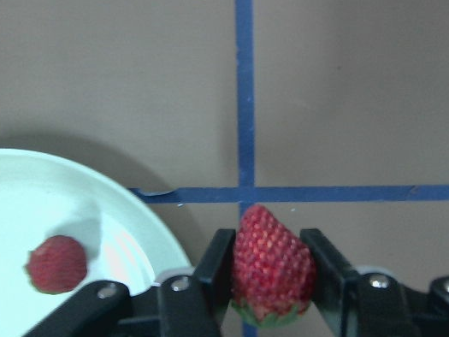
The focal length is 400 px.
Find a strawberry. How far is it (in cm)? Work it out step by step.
Location: (274, 263)
Edge pixels: (273, 215), (273, 326)
Size in the image = 326 - 215 = 111 px
Actual size ≈ 3.8 cm
Distance from the camera = focal length * actual size / size in the image = 400 * 3.8 / 111 = 13.7 cm
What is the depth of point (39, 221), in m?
0.236
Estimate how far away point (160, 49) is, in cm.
22.3
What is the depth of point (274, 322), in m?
0.130
